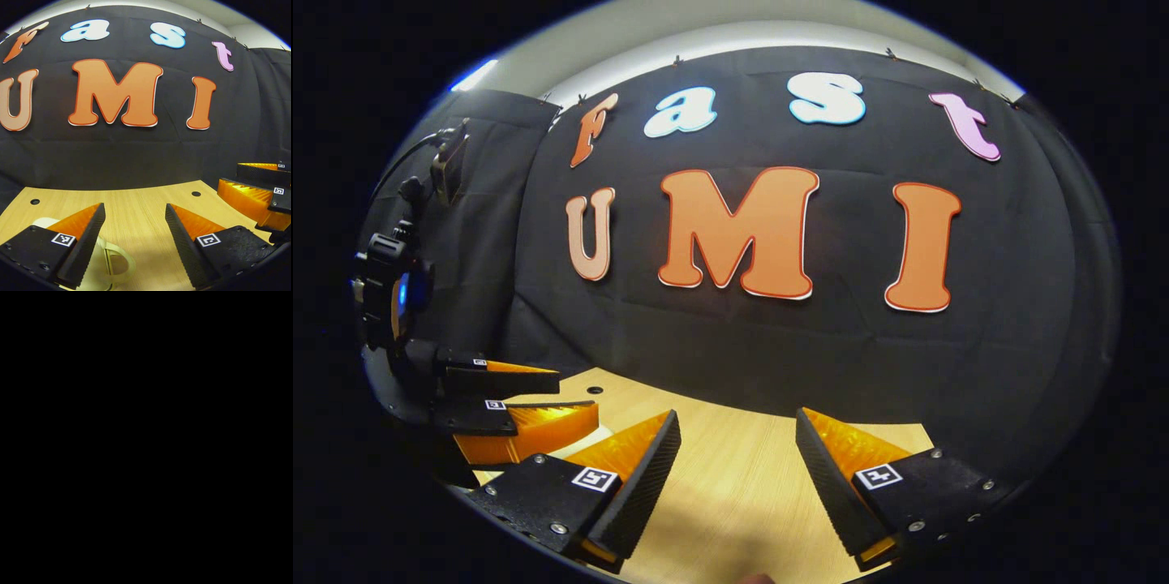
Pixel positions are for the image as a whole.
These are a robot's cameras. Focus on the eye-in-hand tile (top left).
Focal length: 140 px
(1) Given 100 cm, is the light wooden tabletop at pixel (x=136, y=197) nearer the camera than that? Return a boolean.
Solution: true
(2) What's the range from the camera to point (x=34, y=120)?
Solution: The picture puts point (x=34, y=120) at a depth of 40.7 cm.
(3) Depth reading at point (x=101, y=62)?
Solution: Judging by eye, point (x=101, y=62) is 40.9 cm from the camera.
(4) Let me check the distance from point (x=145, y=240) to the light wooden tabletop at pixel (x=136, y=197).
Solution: The real-world distance between point (x=145, y=240) and the light wooden tabletop at pixel (x=136, y=197) is approximately 28.7 cm.
